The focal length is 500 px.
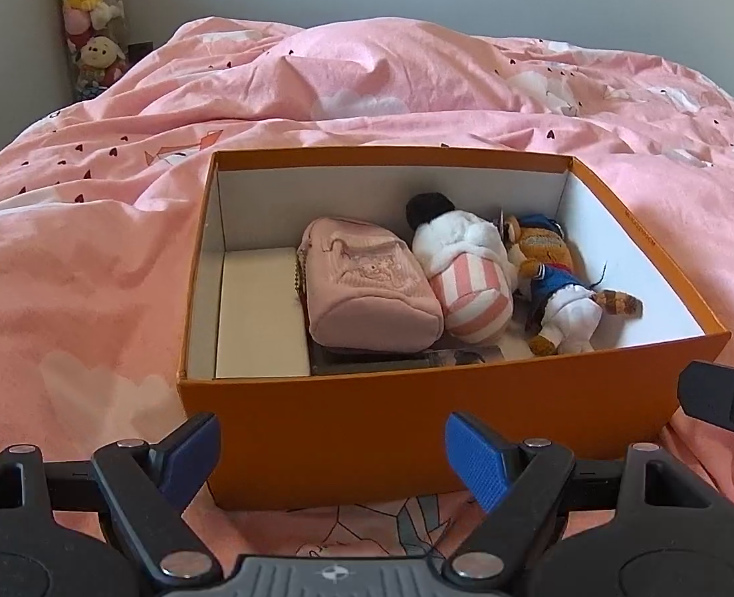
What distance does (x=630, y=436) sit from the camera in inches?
11.10

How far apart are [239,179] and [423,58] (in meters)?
0.452

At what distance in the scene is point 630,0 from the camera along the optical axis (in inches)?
66.01

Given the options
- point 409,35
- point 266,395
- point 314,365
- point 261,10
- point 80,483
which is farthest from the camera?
point 261,10

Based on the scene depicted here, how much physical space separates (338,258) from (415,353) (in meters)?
0.081

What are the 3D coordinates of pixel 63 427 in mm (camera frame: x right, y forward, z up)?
(-151, 210, -65)

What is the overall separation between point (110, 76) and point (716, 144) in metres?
2.098

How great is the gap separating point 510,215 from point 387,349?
0.182 metres

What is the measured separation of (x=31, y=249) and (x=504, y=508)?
1.042 ft

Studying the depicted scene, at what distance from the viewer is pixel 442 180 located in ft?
1.263

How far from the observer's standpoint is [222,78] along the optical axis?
65.9 centimetres

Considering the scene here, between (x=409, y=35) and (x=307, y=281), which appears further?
(x=409, y=35)

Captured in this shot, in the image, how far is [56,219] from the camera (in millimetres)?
309

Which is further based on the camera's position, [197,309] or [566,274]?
[566,274]

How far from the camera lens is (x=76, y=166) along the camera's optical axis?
46.6 centimetres

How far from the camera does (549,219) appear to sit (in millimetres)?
417

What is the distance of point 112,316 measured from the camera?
0.297 meters

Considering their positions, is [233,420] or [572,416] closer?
[233,420]

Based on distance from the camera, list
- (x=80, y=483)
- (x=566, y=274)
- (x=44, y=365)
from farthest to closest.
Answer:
(x=566, y=274)
(x=44, y=365)
(x=80, y=483)

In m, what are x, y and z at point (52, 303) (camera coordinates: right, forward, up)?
(-0.185, 0.252, -0.003)

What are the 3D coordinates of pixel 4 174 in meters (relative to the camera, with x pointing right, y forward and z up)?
(-0.393, 0.425, 0.137)

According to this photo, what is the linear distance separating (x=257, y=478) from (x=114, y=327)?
14.4 cm

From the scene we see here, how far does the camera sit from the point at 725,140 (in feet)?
2.606
